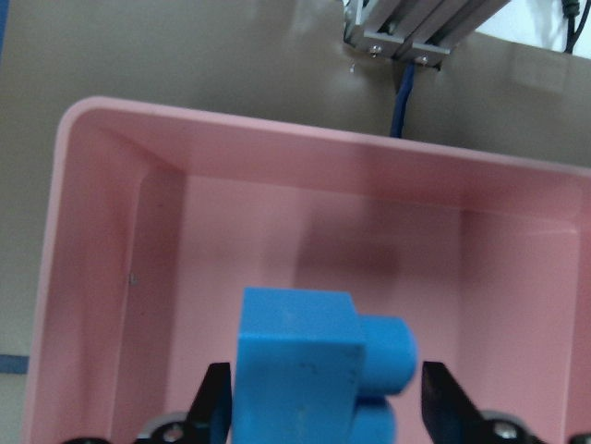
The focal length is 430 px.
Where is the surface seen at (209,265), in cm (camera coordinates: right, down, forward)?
(-5.4, 2.6, 26.2)

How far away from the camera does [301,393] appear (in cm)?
14.2

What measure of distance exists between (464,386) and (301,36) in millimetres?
227

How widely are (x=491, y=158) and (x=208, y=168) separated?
148 millimetres

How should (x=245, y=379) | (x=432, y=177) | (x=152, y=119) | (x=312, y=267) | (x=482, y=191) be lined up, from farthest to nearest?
(x=312, y=267), (x=482, y=191), (x=432, y=177), (x=152, y=119), (x=245, y=379)

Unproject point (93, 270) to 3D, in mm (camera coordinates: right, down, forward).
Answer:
(-92, 21, 194)

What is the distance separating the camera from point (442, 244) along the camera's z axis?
0.943ft

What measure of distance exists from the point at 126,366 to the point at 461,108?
27.2 centimetres

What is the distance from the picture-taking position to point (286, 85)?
0.274 metres

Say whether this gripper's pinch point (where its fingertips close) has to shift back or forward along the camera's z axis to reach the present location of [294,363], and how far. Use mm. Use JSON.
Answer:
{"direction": "back", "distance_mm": 22}

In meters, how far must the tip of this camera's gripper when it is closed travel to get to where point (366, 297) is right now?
0.122

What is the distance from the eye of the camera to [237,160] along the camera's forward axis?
0.220 m

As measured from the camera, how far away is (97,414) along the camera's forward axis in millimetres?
221

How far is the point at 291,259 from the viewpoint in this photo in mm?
269

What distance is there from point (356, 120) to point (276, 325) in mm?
178

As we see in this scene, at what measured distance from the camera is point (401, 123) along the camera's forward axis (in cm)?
28.6

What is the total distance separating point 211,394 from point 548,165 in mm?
168

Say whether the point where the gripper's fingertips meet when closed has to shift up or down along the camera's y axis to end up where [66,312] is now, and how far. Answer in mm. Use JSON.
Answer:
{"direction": "up", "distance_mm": 23}

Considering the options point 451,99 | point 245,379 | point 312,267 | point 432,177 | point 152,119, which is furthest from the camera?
point 451,99

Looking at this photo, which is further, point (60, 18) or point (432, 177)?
point (60, 18)

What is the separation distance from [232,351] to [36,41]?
0.218 m

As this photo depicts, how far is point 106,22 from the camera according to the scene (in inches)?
10.15

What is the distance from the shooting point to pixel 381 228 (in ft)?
0.919

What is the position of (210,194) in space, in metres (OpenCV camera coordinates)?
(-0.054, -0.018, 0.263)

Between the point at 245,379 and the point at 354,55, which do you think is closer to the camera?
the point at 245,379

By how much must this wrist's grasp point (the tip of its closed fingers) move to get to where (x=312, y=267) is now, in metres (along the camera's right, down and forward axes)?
(-0.003, -0.030, 0.111)
